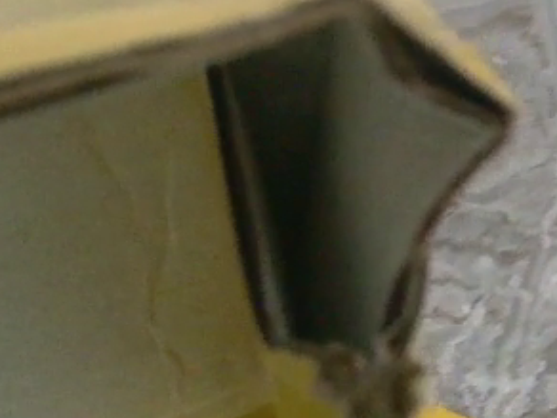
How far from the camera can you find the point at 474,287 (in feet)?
1.365

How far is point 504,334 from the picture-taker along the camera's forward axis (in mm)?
421

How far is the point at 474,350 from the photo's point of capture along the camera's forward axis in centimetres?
40.9

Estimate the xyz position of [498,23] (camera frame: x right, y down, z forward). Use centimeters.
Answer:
(14.0, -11.8, 45.8)

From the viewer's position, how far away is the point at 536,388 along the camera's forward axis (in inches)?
16.78

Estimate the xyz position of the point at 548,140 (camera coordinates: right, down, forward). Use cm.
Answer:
(17.3, -4.4, 46.3)

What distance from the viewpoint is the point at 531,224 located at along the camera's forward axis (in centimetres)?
44.4

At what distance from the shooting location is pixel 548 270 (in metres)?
0.445

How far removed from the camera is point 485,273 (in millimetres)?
421

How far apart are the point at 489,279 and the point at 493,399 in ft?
0.216

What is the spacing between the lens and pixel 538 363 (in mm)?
430

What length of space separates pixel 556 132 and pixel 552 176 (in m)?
0.030

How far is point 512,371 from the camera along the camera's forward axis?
1.378 feet

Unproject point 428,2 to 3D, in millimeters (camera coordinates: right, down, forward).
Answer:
(90, -123, 433)
